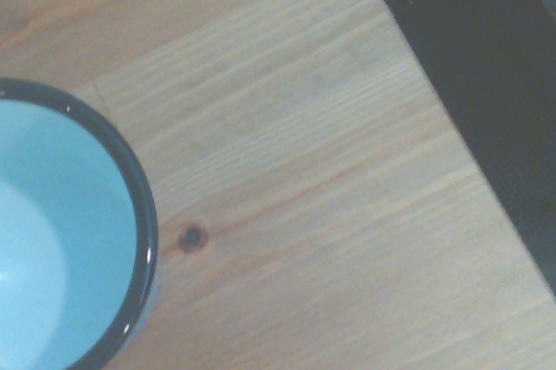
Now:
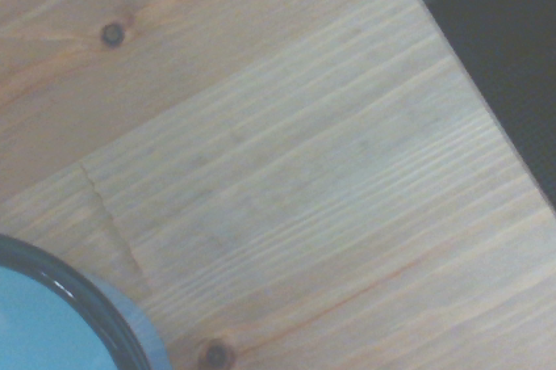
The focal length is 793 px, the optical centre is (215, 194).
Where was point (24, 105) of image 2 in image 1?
[51, 35]
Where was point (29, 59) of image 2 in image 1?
[57, 0]
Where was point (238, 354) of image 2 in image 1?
[210, 235]
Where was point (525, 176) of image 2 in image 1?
[438, 106]
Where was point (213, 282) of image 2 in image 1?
[194, 178]
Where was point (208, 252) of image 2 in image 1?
[191, 155]
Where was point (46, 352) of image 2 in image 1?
[70, 179]
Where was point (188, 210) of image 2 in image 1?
[177, 122]
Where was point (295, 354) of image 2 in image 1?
[254, 236]
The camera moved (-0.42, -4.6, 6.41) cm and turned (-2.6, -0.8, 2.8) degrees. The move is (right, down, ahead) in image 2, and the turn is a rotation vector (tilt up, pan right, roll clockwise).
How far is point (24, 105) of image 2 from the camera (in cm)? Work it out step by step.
Same point in image 1: (51, 35)
Lens distortion: small
Without the rotation = (51, 35) rotated by (2.6, 0.8, -2.8) degrees = (52, 6)
Disparity in y = 6 - 105 = -99 px
Pixels from centre = 6 - 194 = -188 px
Depth = (focal length * move down - pixels from centre * move ahead) / disparity = (793 * (-4.6) - (-188) * 6.41) / (-99) = (-3647.8 - (-1205.08)) / (-99) = -2442.72 / (-99) = 24.7 cm
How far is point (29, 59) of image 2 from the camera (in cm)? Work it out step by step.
Same point in image 1: (57, 0)
Lens distortion: small
Without the rotation = (57, 0) rotated by (2.6, 0.8, -2.8) degrees = (56, -30)
Disparity in y = -30 - 59 = -89 px
Pixels from centre = -30 - 194 = -224 px
Depth = (focal length * move down - pixels from centre * move ahead) / disparity = (793 * (-4.6) - (-224) * 6.41) / (-89) = (-3647.8 - (-1435.84)) / (-89) = -2211.96 / (-89) = 24.9 cm
